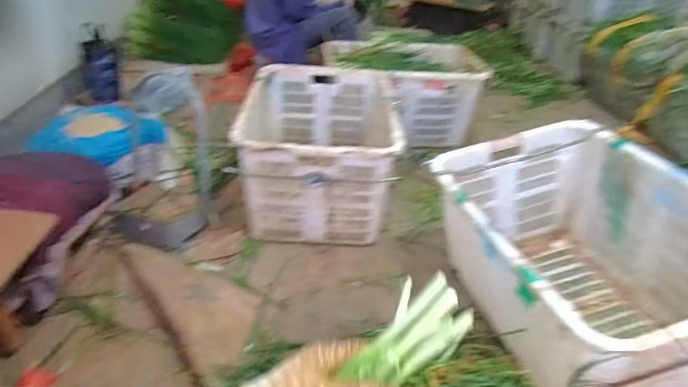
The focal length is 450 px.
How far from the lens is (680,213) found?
97.7cm

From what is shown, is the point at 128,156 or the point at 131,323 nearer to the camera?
the point at 131,323

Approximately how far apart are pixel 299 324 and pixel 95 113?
90.7 centimetres

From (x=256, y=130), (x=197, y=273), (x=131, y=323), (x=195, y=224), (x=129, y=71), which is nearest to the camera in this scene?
(x=131, y=323)

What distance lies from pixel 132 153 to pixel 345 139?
2.609 ft

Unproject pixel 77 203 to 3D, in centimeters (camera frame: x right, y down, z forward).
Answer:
(-67.4, 2.5, 113.4)

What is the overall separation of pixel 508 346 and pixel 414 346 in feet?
2.830

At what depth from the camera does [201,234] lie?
56.48 inches

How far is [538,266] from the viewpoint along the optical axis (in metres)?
1.359

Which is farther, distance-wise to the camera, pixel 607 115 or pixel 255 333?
pixel 607 115

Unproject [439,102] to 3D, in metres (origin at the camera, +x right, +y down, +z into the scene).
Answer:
(0.383, -0.366, 1.801)

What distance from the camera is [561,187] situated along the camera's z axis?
132.8 cm

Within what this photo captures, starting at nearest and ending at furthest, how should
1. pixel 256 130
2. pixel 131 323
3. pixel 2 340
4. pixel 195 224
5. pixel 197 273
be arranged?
pixel 2 340
pixel 131 323
pixel 197 273
pixel 195 224
pixel 256 130

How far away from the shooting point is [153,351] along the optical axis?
1031mm

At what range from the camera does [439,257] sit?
1.302m

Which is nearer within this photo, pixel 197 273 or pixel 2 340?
pixel 2 340

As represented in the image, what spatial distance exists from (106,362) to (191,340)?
19.7 centimetres

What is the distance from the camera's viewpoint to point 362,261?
133.9 cm

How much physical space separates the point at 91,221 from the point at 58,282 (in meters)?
0.186

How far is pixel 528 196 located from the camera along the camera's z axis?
4.360ft

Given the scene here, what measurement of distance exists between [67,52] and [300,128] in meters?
1.380

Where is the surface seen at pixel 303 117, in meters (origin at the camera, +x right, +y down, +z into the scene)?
(-0.166, -0.306, 1.817)

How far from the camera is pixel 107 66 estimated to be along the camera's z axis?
2.075 metres
